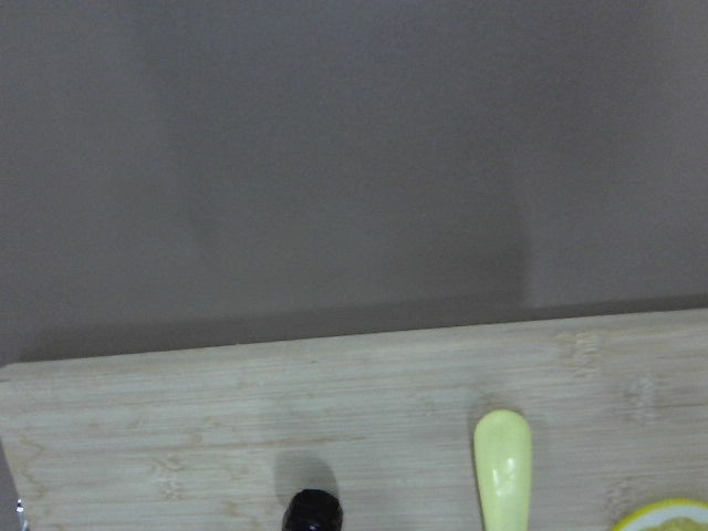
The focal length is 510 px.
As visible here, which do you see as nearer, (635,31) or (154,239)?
(635,31)

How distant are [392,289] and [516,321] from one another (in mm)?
52

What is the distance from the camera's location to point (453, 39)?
0.185m

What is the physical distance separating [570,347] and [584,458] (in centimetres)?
4.7

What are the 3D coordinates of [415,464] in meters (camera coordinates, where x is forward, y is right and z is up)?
(0.207, 0.024, -0.081)

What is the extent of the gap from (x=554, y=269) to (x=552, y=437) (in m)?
0.066

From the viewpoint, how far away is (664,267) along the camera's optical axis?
20.0cm

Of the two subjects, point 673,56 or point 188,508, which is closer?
point 673,56

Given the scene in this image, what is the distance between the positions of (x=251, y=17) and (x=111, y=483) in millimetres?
199

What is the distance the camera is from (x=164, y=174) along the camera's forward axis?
20.3 centimetres

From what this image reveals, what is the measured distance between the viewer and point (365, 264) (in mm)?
207

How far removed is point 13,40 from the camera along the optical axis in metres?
0.194

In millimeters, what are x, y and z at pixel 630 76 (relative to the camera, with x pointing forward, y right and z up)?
(184, 99, 68)

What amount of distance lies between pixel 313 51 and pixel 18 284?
0.520 feet

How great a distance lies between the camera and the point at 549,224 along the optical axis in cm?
19.9

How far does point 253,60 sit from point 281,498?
0.579 ft

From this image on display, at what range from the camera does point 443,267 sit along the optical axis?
0.205 meters

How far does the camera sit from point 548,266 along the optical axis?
0.203 metres

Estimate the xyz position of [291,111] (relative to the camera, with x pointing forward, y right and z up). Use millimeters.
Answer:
(195, -24, 58)

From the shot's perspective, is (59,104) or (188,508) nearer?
(59,104)

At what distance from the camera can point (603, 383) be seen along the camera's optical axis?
0.641 ft
